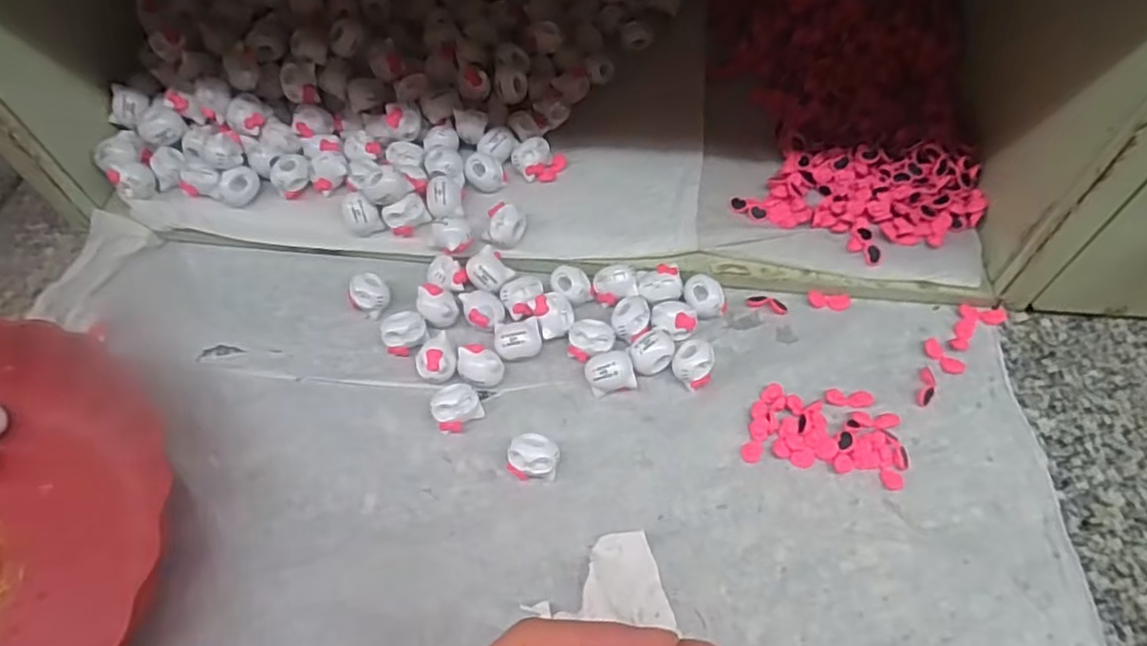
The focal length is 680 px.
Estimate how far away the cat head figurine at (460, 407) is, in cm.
36.0
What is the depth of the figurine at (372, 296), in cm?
40.0
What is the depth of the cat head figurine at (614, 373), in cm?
36.7
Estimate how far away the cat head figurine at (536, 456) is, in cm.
34.4
